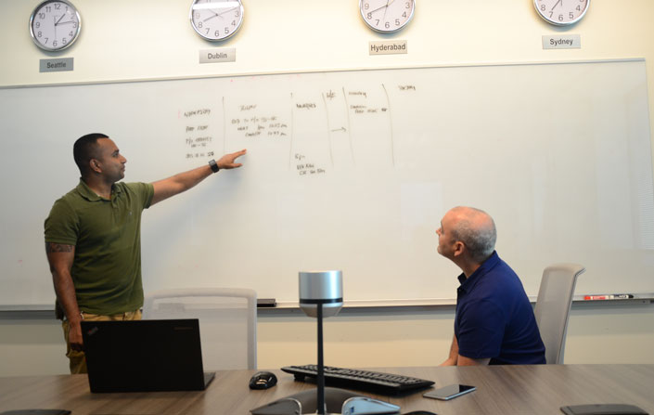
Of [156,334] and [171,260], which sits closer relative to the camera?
[156,334]

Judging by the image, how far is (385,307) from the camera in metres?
3.05

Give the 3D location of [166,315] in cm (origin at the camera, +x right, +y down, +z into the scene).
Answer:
(-65, 44, 215)

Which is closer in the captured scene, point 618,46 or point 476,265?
point 476,265

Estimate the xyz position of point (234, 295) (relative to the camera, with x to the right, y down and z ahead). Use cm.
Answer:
(-37, 36, 214)

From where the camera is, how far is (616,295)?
9.87 feet

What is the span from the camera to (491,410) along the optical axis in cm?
121

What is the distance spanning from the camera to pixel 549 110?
122 inches

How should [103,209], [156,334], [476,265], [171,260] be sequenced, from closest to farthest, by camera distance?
1. [156,334]
2. [476,265]
3. [103,209]
4. [171,260]

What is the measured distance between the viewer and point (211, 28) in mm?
3209

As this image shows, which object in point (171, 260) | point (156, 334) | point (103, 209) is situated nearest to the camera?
point (156, 334)

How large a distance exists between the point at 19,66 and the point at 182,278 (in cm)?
170

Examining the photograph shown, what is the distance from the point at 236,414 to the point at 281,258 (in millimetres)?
1888

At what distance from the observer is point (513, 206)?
3074 millimetres

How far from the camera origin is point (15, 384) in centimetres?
163

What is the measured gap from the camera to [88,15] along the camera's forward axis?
331cm

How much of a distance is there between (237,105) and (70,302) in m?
1.44

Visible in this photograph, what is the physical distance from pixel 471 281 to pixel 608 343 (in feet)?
4.94

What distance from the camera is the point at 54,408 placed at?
1.32 meters

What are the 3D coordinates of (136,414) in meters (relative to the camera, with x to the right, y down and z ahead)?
(-0.45, 0.49, 1.25)

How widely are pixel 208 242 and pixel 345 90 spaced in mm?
1222

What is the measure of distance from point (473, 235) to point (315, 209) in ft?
4.13

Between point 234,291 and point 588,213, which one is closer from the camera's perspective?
point 234,291
